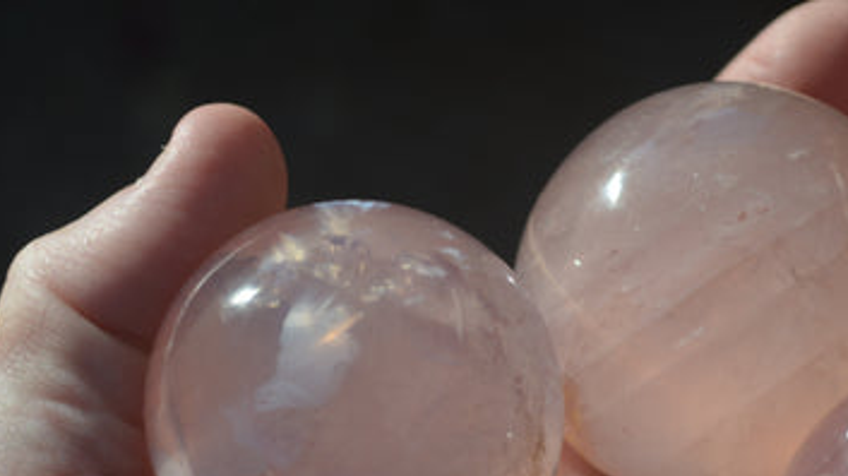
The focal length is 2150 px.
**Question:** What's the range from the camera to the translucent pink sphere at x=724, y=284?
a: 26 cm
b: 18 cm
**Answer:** a

